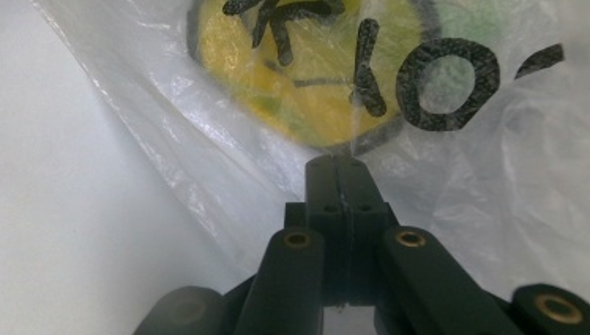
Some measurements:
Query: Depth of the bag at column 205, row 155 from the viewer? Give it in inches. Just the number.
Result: 5.4
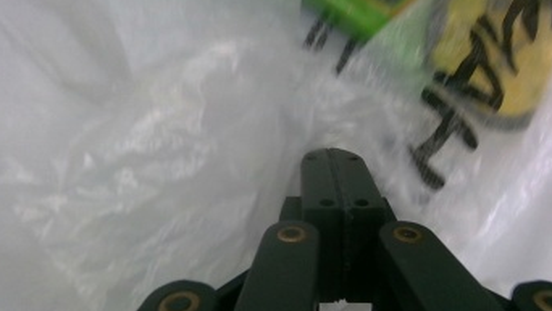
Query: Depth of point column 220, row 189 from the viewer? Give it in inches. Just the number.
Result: 4.3
